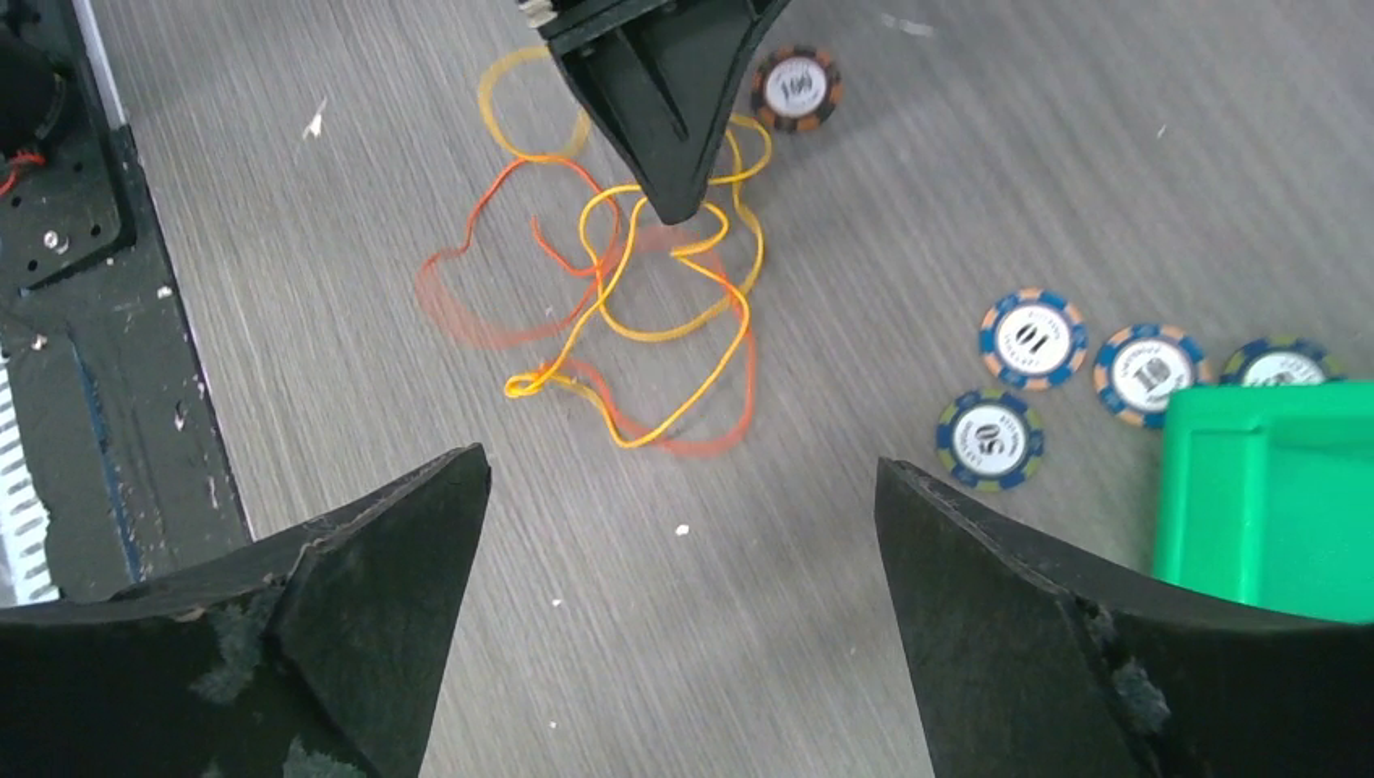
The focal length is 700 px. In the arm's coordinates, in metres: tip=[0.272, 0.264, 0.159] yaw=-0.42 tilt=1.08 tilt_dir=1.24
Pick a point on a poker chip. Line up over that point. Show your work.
Poker chip: at (989, 430)
Spot straight below the gripper: (739, 499)
Gap right in the picture ≈ 0.099 m
Gap up in the picture ≈ 0.027 m
Picture right, in the arm's axes = (cos(yaw), sin(yaw)) = (cos(-0.42), sin(-0.42)) = (0.913, -0.408)
Picture up, in the arm's axes = (-sin(yaw), cos(yaw)) = (0.408, 0.913)
Move = gap right × picture right + gap up × picture up = 0.099 × (0.913, -0.408) + 0.027 × (0.408, 0.913) = (0.101, -0.016) m
Goal = tip + move = (0.272, 0.264) + (0.101, -0.016) = (0.373, 0.248) m
Length of the move = √(0.101² + (-0.016)²) = 0.102 m
Lined up before the move (within 0.02 m)? 0.102 ≥ 0.02, so no
